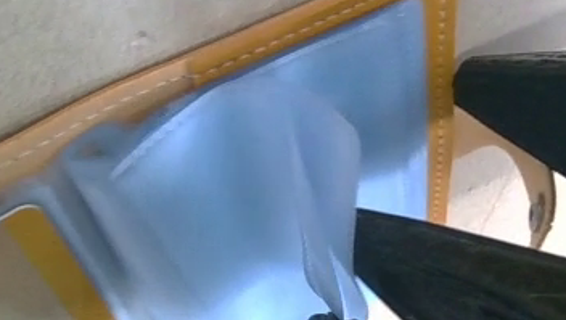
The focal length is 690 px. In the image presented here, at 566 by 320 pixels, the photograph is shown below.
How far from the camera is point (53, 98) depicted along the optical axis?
0.376ft

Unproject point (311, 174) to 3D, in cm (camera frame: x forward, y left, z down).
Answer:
(14.4, -0.6, 0.3)

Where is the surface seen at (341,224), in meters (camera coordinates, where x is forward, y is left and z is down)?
(0.138, -0.012, 0.013)

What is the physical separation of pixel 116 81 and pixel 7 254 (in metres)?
0.035

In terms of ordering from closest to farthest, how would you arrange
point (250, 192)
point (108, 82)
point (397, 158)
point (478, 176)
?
point (108, 82) → point (250, 192) → point (397, 158) → point (478, 176)

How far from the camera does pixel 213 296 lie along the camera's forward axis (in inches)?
5.92

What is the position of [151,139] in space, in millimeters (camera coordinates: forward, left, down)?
(123, 22, -3)

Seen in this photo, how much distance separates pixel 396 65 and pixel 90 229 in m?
0.068

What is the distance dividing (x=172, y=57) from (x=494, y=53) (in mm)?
82

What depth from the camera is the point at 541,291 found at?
0.098 meters

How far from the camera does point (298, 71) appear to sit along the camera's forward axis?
132mm

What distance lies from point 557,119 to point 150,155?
8.7 centimetres

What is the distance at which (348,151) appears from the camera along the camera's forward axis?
5.68 inches

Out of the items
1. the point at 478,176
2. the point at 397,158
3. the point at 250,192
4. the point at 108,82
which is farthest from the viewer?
the point at 478,176

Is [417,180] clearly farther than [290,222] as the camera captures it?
Yes

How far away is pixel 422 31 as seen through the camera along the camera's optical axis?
14.3 centimetres

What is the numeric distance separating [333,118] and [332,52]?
14 mm

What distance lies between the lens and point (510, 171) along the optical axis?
20.3 cm

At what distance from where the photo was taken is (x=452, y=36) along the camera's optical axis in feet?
0.492

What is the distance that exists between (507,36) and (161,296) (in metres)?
0.099

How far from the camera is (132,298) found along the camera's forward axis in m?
0.142

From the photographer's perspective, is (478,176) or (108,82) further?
(478,176)

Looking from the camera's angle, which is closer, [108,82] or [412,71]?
[108,82]
